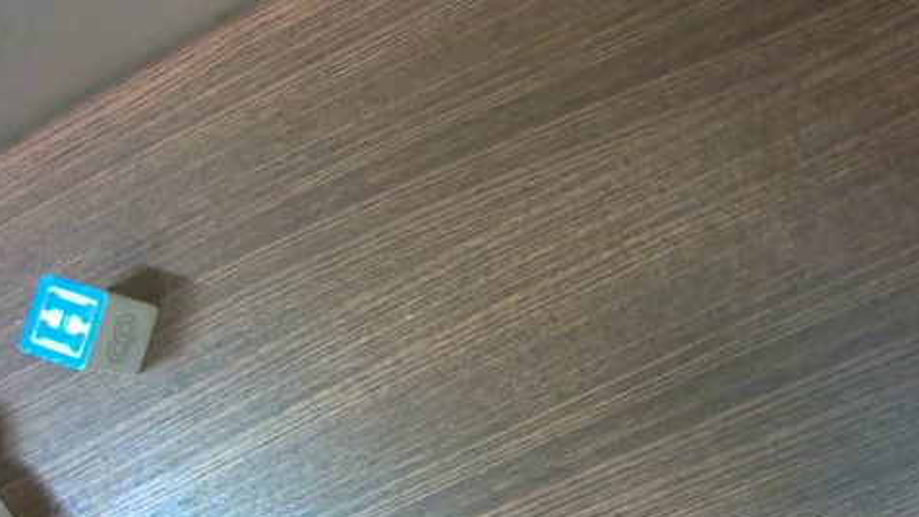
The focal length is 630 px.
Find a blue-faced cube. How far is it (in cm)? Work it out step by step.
Position in the image: (89, 326)
Edges: (76, 368), (100, 290)
Span in the image = sqrt((100 - 76)**2 + (368 - 290)**2) = 82 px
Actual span ~ 3.0 cm
Depth = focal length * actual span / span in the image = 630 * 3.0 / 82 = 23.0 cm
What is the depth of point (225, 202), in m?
0.259
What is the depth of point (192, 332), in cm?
25.5
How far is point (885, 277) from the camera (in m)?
0.218
